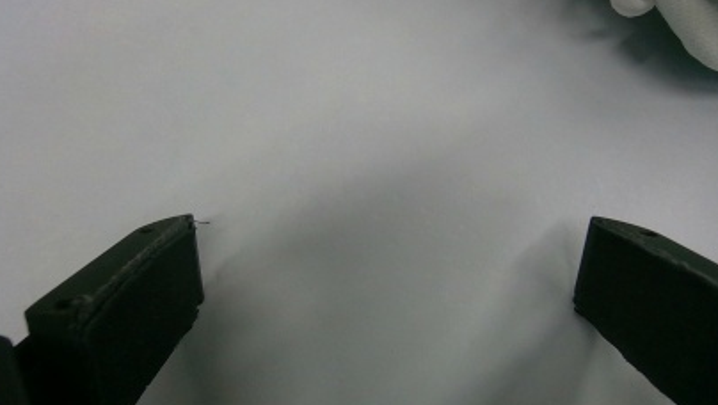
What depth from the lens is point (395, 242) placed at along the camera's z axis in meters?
0.113

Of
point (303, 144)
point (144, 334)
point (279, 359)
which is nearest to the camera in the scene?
point (144, 334)

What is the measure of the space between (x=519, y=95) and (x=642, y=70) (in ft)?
0.155

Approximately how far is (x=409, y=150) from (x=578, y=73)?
2.74 inches

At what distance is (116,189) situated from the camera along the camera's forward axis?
0.391 feet

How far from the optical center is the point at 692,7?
122 millimetres

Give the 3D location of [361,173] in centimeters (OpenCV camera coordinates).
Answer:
(0.1, -0.9, 12.2)

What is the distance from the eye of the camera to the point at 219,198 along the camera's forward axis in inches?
4.65

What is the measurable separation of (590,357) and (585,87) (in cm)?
9.4

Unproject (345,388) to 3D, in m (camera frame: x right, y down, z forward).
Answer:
(-0.003, 0.047, 0.097)

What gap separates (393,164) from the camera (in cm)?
12.3

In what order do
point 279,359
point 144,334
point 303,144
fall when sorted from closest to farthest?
point 144,334 → point 279,359 → point 303,144

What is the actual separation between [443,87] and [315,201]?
6.0 cm

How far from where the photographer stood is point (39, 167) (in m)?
0.122

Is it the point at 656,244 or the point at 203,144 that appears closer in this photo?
the point at 656,244

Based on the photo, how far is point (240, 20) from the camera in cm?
14.7

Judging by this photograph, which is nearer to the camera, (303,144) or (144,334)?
(144,334)

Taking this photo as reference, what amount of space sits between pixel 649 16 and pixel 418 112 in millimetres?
102

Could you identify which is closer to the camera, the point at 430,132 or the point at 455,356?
the point at 455,356

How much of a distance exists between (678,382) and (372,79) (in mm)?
113

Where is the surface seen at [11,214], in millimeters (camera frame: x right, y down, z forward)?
(-106, 3, 115)

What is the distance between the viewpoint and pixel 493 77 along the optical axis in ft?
0.450

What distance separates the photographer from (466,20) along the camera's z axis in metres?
0.147
